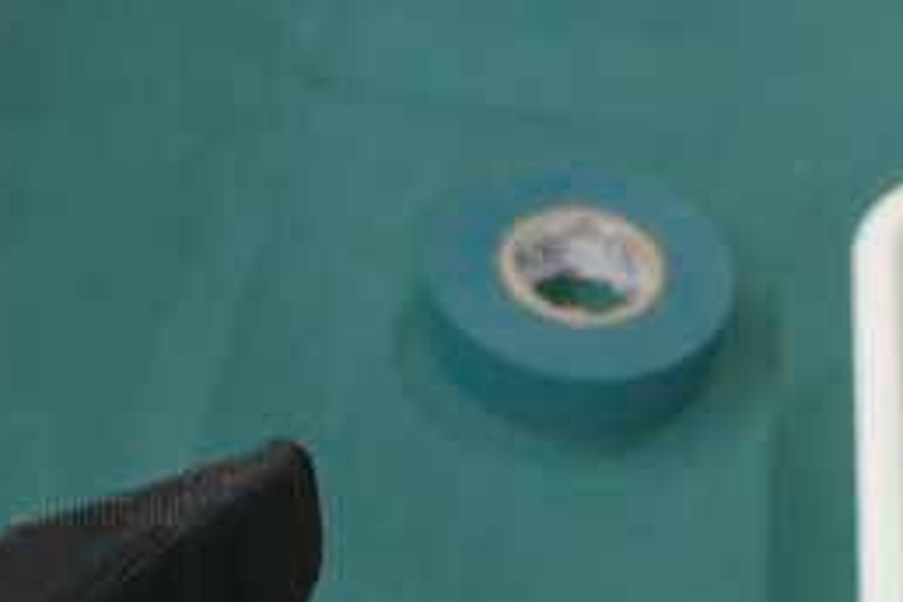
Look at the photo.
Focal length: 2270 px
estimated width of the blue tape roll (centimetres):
6.9
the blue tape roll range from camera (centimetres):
52.4
